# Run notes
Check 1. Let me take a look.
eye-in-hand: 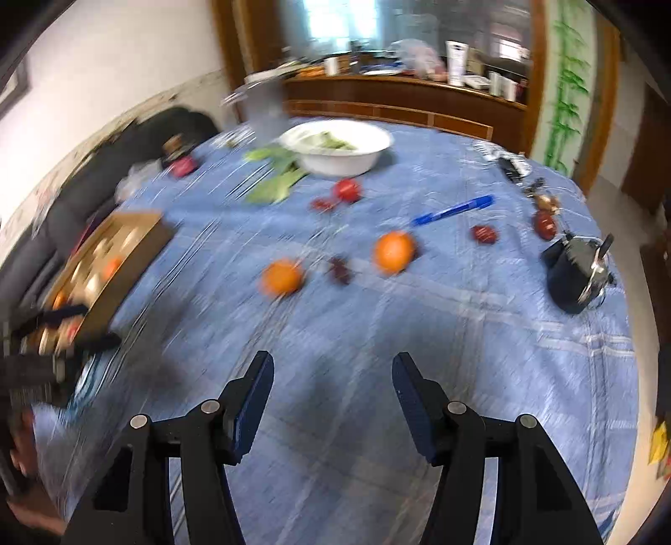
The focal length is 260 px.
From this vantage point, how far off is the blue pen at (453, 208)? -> By my estimate, the blue pen at (453, 208) is 273 millimetres from the camera.
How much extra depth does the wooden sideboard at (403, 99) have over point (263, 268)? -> Along the optical axis, the wooden sideboard at (403, 99) lies beyond point (263, 268) by 415 millimetres.
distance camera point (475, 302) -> Along the camera's viewing axis, point (475, 302) is 197 millimetres out.
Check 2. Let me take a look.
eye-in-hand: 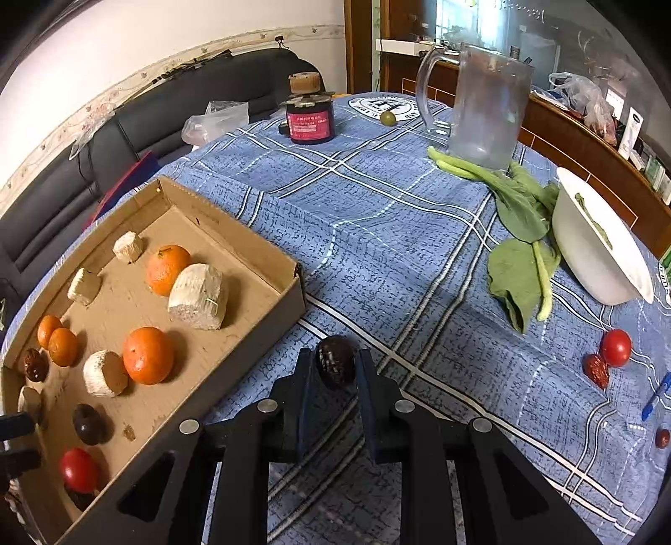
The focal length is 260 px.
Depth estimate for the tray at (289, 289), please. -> The tray at (289, 289) appears at a camera distance of 113 millimetres.
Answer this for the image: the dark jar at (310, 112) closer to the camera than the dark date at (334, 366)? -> No.
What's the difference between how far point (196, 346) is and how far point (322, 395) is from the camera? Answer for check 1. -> The front-to-back separation from point (322, 395) back to point (196, 346) is 32 millimetres.
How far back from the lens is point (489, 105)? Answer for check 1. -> The distance from the camera to point (489, 105) is 524 millimetres.
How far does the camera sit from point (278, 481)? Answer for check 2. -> Relative to the camera, point (278, 481) sits at a depth of 95 millimetres.
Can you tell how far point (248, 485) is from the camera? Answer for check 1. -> Point (248, 485) is at a depth of 130 millimetres.
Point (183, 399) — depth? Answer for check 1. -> The distance from the camera to point (183, 399) is 171 millimetres.
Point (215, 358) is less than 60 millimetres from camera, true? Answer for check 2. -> No.
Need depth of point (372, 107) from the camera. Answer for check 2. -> Point (372, 107) lies at roughly 336 millimetres from the camera.
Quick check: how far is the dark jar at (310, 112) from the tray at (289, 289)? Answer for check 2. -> The vector from the dark jar at (310, 112) to the tray at (289, 289) has a length of 237 millimetres.
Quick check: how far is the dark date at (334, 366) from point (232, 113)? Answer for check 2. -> The distance of the dark date at (334, 366) from point (232, 113) is about 769 millimetres.
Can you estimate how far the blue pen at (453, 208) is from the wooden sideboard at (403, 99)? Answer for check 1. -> The direct distance between the wooden sideboard at (403, 99) and the blue pen at (453, 208) works out to 667 millimetres.
